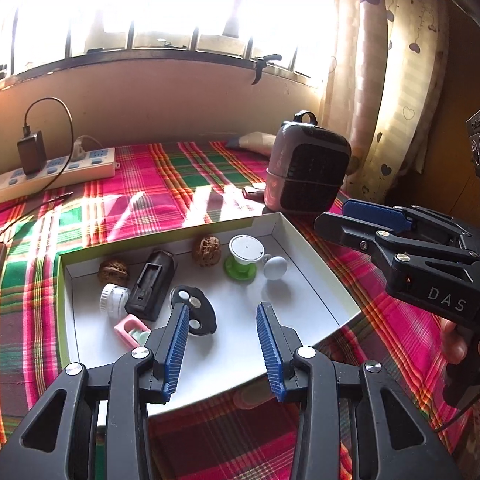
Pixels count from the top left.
Is the gripper opening of 0.04 meters too narrow to fit around the white ball at (x=274, y=268)?
no

Is the plaid cloth at (x=174, y=185) farther from or closer to the camera than the white ball at (x=274, y=268)? State which.
farther

The white ball at (x=274, y=268) stays where it is. Does the plaid cloth at (x=174, y=185) need to move up or down in the image to get there?
down

To bring the plaid cloth at (x=174, y=185) to the white ball at (x=274, y=268), should the robot move it toward the left or the right side of the image?
right

